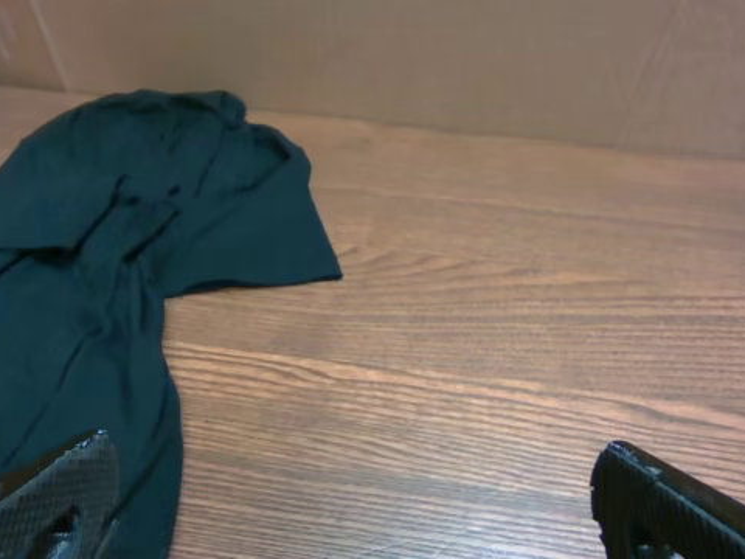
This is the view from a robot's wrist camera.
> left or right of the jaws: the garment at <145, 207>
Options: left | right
left
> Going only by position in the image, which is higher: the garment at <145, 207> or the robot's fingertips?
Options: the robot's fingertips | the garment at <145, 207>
the garment at <145, 207>
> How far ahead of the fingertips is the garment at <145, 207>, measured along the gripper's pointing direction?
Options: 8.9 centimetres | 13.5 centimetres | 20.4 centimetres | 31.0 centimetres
31.0 centimetres
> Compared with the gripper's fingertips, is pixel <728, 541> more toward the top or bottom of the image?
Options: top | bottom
bottom
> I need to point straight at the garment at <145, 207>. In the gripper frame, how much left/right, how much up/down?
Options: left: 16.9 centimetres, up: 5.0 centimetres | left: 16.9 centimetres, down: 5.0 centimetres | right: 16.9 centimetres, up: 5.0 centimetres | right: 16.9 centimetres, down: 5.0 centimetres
left: 16.9 centimetres, down: 5.0 centimetres
